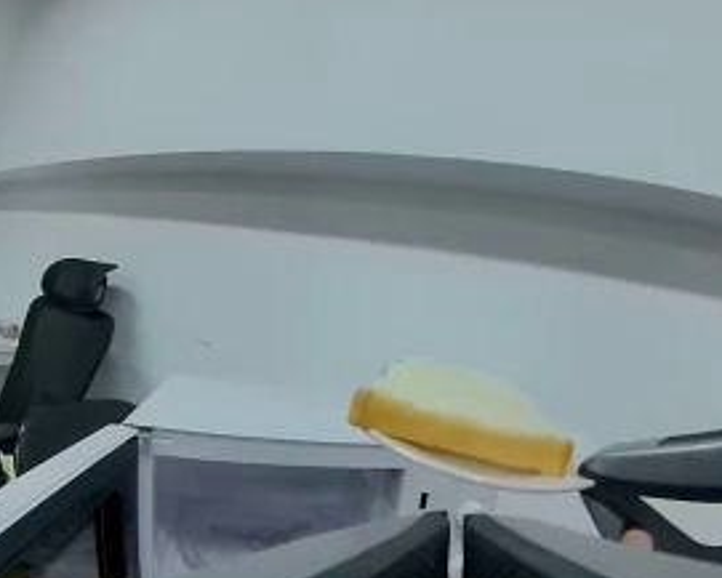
Operator: Which is farther from the spot the photo was taken from, the bread located at (464, 422) or the spot at pixel (512, 334)? Return JSON.
Robot: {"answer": "spot at pixel (512, 334)"}
Operator: Need to know if the spot at pixel (361, 302) is further from the camera than the spot at pixel (193, 486). Return JSON.
Robot: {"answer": true}
Operator: I want to know how far the spot at pixel (318, 211) is from the camera. Give it in millimeters. Return JSON.
Robot: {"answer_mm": 1100}
Operator: What's the depth to the spot at pixel (129, 19)? Give it in millimeters. Return JSON.
Robot: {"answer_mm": 1508}
Operator: Depth of the spot at pixel (283, 185) from the viewer? Give it in millimeters. Return JSON.
Robot: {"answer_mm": 1166}
Operator: what depth is the spot at pixel (185, 558) at
Give it in millimeters. Return JSON.
Robot: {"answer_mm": 474}
